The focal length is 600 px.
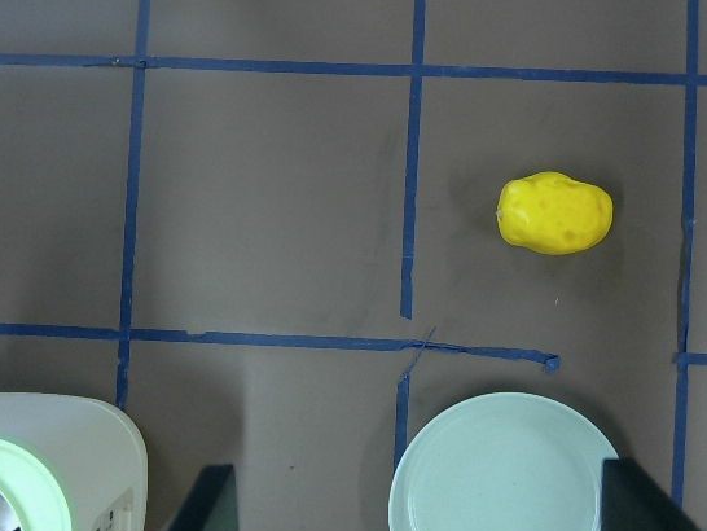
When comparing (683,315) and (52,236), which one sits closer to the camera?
(683,315)

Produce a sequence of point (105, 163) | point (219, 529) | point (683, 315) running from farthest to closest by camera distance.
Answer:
point (105, 163) > point (683, 315) > point (219, 529)

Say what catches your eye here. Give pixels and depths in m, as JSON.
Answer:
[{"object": "potato", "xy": [554, 213], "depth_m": 0.454}]

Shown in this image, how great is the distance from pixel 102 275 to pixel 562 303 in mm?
403

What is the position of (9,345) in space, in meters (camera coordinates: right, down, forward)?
(-0.304, 0.070, 0.542)

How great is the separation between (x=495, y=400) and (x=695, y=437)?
0.587 ft

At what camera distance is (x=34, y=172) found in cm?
54.0

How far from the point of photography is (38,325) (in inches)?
21.29

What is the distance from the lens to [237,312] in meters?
0.528

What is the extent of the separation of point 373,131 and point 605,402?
30.8 centimetres

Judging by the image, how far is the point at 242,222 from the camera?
1.730 feet

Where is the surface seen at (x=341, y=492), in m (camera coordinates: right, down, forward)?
(-0.011, 0.197, 0.523)

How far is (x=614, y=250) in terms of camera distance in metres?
0.507

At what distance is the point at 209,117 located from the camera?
1.734 ft

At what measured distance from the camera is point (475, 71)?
1.685ft

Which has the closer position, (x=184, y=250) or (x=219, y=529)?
(x=219, y=529)

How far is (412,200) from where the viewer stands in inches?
20.39

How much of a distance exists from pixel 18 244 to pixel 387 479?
386 millimetres
